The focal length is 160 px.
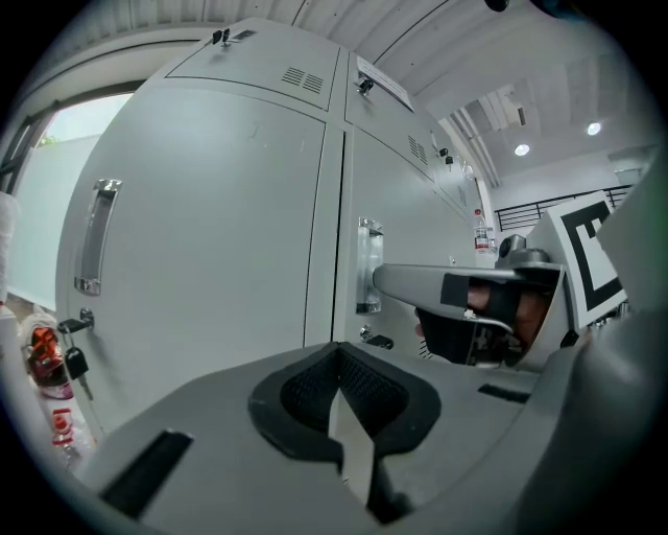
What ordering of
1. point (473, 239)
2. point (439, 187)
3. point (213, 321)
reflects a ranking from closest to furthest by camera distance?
point (213, 321) < point (439, 187) < point (473, 239)

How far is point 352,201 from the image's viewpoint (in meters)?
0.19

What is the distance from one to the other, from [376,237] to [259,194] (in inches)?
5.69

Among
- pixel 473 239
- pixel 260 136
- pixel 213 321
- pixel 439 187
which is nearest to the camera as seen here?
pixel 213 321

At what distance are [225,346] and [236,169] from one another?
163 mm

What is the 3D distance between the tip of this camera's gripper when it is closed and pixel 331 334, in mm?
59

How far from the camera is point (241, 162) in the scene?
12.6cm

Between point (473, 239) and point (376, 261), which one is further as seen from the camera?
point (473, 239)

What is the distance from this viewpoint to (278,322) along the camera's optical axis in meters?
0.14

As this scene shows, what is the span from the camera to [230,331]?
11.6 cm

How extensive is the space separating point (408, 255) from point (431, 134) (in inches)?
19.38

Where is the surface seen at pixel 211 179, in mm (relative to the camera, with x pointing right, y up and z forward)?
(-114, 81, 112)

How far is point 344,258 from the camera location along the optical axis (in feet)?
0.57

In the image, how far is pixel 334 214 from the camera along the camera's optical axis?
174 mm

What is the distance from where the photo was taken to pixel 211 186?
11.3 centimetres

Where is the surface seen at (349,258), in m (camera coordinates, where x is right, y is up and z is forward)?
(0.016, 0.009, 0.176)

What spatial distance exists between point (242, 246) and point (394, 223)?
201mm

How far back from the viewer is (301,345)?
0.14 meters

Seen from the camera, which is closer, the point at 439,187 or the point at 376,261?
the point at 376,261

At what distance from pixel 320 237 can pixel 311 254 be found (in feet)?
0.07

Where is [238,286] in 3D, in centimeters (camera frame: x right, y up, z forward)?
(-8.3, -1.7, 12.3)

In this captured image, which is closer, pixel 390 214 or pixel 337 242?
pixel 337 242

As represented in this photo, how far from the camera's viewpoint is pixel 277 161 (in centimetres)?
14.4

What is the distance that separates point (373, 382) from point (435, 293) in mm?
64

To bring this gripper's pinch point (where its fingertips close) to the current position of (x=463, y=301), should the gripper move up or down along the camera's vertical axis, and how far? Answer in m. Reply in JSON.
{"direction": "up", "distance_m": 0.034}

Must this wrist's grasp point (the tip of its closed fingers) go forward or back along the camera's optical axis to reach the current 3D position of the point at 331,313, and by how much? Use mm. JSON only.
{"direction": "forward", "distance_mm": 54}

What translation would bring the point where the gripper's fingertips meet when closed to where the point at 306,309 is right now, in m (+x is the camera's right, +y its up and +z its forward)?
(-0.036, 0.011, 0.042)
